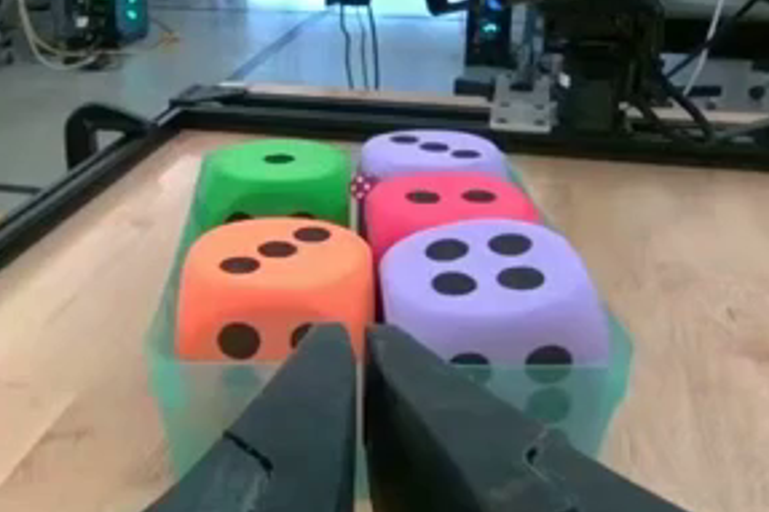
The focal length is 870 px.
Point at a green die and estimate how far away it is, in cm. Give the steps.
Position in the image: (274, 178)
Opposite edges: (197, 188), (350, 179)
Size in pixels = √((350 − 197)² + (188 − 179)²) = 153 px
Actual size ≈ 8.2 cm
Distance = focal length × actual size ÷ size in pixels = 870 × 8.2 ÷ 153 = 46.6 cm
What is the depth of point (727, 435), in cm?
38.0
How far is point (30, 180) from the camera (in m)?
3.125
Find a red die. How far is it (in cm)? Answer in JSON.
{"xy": [422, 202], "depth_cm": 42.5}
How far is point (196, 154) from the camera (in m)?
0.751
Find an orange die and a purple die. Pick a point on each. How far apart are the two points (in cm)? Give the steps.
Orange die: pixel (274, 272), depth ≈ 35.3 cm
Purple die: pixel (488, 290), depth ≈ 32.6 cm
Offset in the image plane ≈ 8.0 cm
Depth offset = 35.3 − 32.6 = 2.7 cm
Distance = √(offset in the image plane² + depth offset²) = √(8.0² + 2.7²) = 8.4 cm
